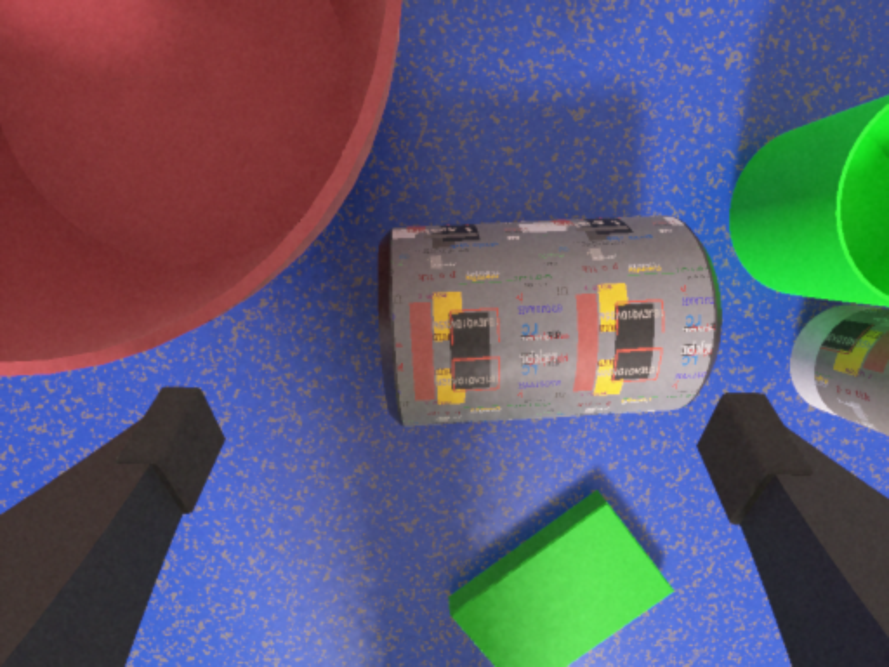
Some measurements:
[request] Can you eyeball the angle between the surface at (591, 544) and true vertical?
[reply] 90°
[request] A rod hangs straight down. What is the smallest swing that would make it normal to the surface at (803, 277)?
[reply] 89°
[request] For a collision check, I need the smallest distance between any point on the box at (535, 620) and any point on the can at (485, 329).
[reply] 2.2 inches
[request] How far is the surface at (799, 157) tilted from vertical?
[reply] 1°
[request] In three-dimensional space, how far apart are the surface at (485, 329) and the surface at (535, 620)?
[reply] 6.5 inches
